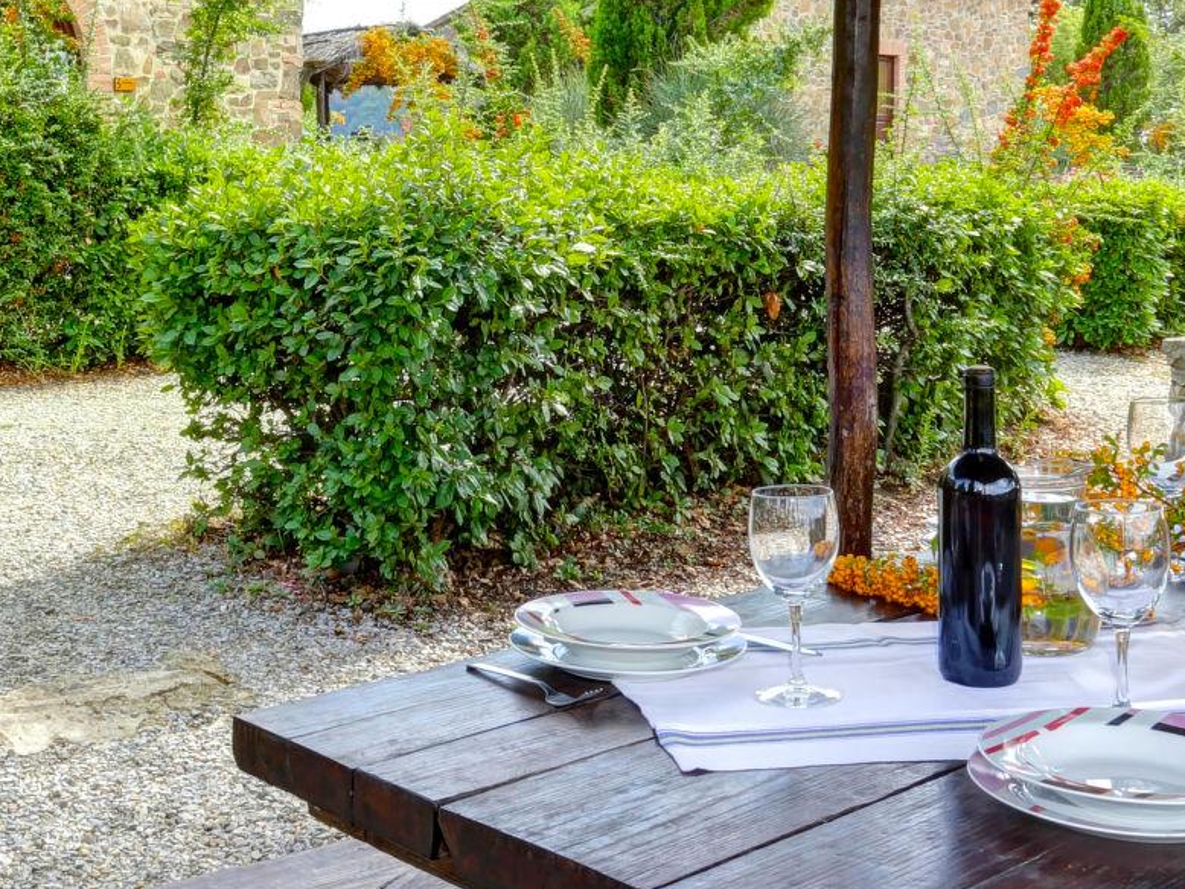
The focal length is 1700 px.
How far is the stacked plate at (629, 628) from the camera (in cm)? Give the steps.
Endpoints: (512, 635), (743, 636)
Actual span ≈ 26.4 cm
Apparent span = √((743 − 512)² + (636 − 635)²) = 231 px
Distance from the camera = focal length × actual span ÷ apparent span = 1700 × 26.4 ÷ 231 = 194.3 cm
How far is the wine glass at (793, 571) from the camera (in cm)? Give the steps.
Endpoints: (791, 485), (795, 707)
Actual span ≈ 23.8 cm
Apparent span = √((795 − 791)² + (707 − 485)²) = 222 px
Distance from the camera = focal length × actual span ÷ apparent span = 1700 × 23.8 ÷ 222 = 182.3 cm
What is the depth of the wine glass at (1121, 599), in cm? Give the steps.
Endpoints: (1123, 498), (1123, 707)
Actual span ≈ 21.7 cm
Apparent span = 707 − 498 = 209 px
Distance from the camera = focal length × actual span ÷ apparent span = 1700 × 21.7 ÷ 209 = 176.5 cm
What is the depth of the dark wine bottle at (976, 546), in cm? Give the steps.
Endpoints: (982, 364), (980, 687)
Actual span ≈ 34.5 cm
Apparent span = √((982 − 980)² + (687 − 364)²) = 323 px
Distance from the camera = focal length × actual span ÷ apparent span = 1700 × 34.5 ÷ 323 = 181.6 cm
